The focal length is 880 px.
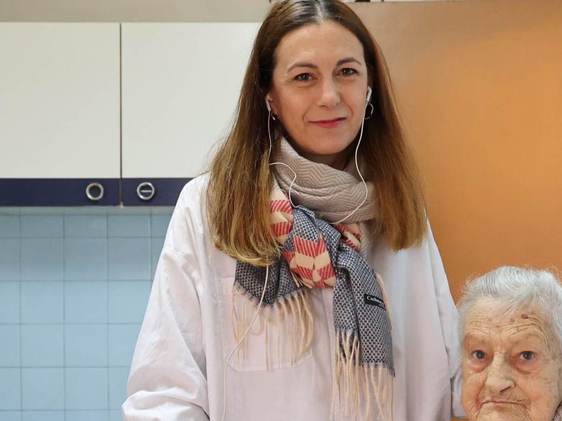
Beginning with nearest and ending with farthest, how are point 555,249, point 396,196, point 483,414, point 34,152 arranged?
point 483,414, point 396,196, point 555,249, point 34,152

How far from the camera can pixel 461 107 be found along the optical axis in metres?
2.45

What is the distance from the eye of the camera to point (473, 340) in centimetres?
136

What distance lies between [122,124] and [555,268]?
1.52 meters

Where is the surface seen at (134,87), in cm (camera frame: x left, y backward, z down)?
(47, -308, -40)

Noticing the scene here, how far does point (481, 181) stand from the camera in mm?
2414

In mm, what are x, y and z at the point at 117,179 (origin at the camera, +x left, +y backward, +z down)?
(535, -3072, -97)

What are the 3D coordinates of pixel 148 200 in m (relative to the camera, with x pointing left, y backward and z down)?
(0.43, -3.04, -0.03)

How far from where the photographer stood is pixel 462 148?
7.99 feet

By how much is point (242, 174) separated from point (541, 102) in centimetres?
119

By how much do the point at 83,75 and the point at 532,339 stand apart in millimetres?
2153

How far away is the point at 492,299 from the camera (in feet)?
4.48

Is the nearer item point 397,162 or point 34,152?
point 397,162

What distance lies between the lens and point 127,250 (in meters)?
3.44

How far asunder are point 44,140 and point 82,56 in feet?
1.00

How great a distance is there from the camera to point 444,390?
1560 millimetres

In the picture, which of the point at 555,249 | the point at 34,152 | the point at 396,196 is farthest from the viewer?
the point at 34,152

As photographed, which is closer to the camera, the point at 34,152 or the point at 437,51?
the point at 437,51

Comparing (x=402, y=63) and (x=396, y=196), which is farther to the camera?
(x=402, y=63)

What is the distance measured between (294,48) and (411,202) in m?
0.35

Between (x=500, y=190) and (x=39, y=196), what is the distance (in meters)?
1.54

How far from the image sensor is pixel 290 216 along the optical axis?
4.98ft

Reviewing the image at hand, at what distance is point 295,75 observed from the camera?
5.13ft
